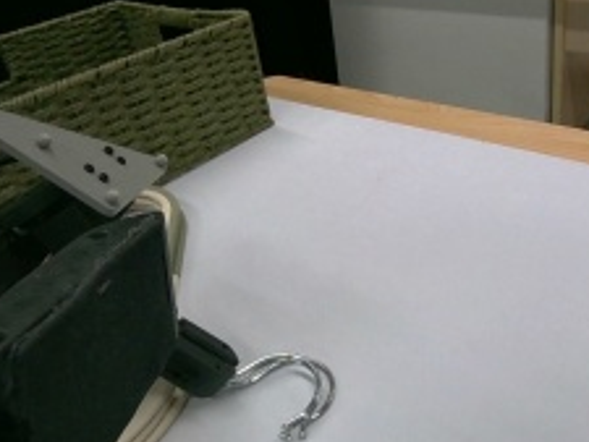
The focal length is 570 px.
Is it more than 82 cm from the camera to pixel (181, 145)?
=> no
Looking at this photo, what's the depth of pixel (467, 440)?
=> 26.4 cm
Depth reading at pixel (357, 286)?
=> 37.5 cm
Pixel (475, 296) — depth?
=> 34.1 cm
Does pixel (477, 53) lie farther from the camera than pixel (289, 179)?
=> yes
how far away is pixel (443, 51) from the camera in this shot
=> 161.3 cm
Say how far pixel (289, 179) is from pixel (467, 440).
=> 30.1 cm
